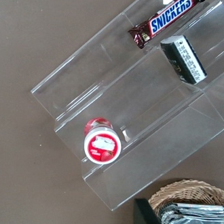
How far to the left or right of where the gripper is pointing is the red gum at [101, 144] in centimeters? 5 cm to the right.
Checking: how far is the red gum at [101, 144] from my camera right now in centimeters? 38 cm.
